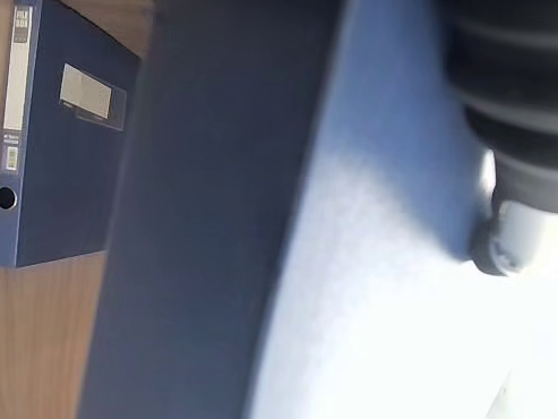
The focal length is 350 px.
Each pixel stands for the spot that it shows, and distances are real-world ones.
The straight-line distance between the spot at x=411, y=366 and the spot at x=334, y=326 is 4 cm.
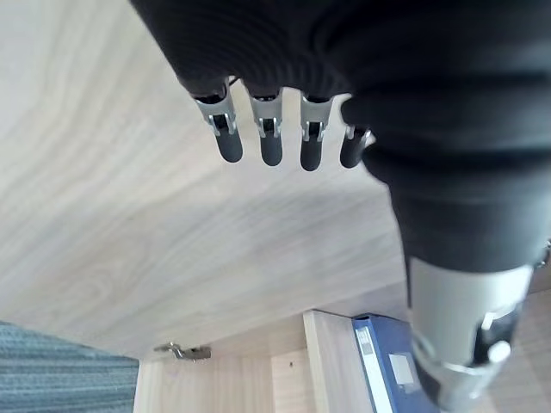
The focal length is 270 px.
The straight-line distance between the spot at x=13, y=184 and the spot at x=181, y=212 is 13 cm.
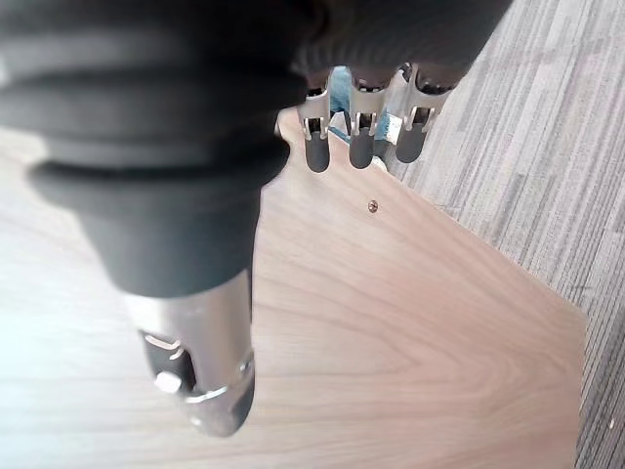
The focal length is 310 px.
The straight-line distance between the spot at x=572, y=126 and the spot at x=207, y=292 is 102 cm.
